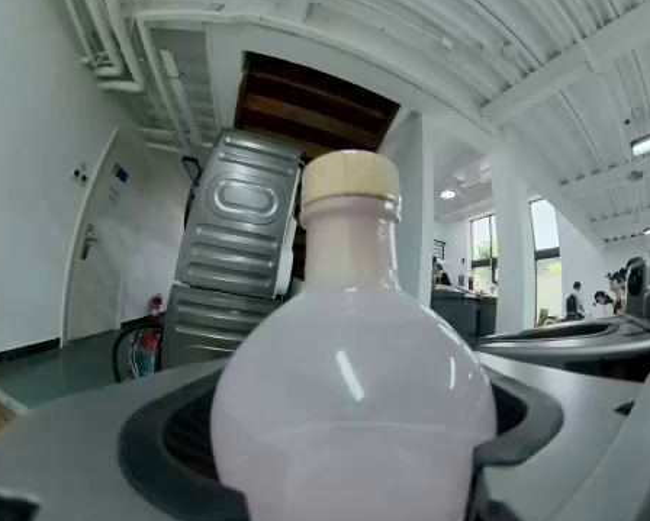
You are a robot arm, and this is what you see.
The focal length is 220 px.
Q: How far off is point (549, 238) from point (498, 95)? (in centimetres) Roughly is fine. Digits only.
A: 522
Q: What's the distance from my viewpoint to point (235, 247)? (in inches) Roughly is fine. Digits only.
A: 39
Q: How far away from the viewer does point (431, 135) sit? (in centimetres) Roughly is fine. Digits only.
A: 139
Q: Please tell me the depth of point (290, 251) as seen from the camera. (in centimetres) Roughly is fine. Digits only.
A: 115
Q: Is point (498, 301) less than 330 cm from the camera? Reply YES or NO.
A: YES
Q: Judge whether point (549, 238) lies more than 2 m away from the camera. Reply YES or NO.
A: YES
